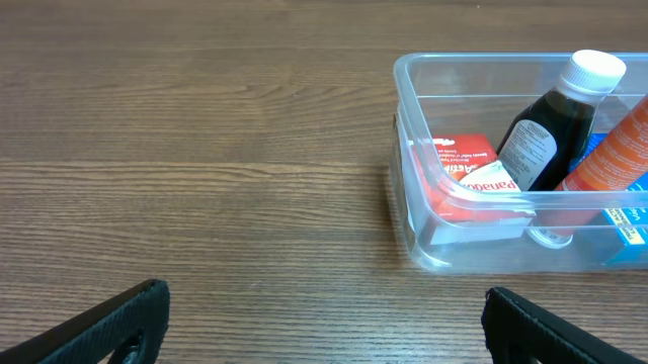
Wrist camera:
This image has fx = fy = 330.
The gripper is lined up with the dark bottle at (548, 134) once it moves 0.15 metres to the right and 0.00 metres up.
The gripper's remaining advance to be level with the container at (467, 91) is 0.19 metres.
Centering the tool tip on the container calls for a sideways translation of 0.11 metres to the right.
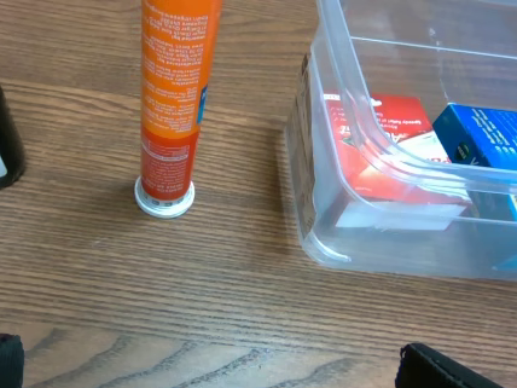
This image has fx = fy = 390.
The gripper is lined up with the container at (488, 53) once it moves 0.17 metres to the right and 0.06 metres up.
The gripper's remaining advance to be level with the orange tube is 0.07 metres.
Centering the tool tip on the blue box at (504, 139) calls for a sideways translation of 0.19 metres to the right.
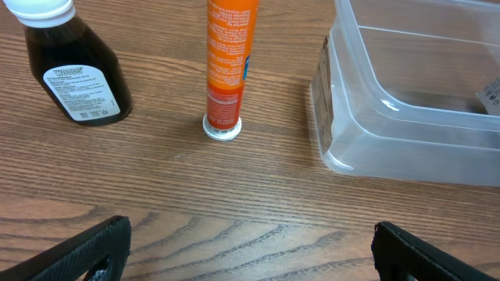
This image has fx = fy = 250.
The gripper is lined up with the container at (407, 126) once it moves 0.10 metres to the right and 0.01 metres up.
The gripper's remaining advance to be level with the container at (407, 126) is 0.07 metres.
Centering the tool tip on the orange tube calls for a sideways translation of 0.01 metres to the left.
